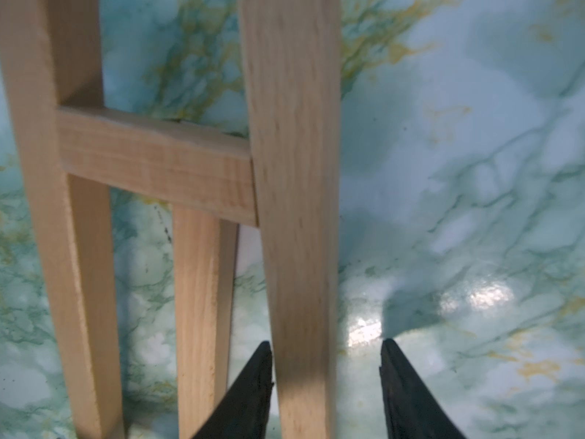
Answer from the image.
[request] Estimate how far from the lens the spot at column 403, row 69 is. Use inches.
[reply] 2.8
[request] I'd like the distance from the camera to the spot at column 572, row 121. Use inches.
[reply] 2.4
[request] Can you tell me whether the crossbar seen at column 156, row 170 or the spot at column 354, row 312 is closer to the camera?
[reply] crossbar seen at column 156, row 170
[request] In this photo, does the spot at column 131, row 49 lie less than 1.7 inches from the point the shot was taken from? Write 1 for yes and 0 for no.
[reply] 0
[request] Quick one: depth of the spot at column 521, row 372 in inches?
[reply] 3.4
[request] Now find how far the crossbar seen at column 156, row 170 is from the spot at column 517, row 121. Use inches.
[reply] 4.2
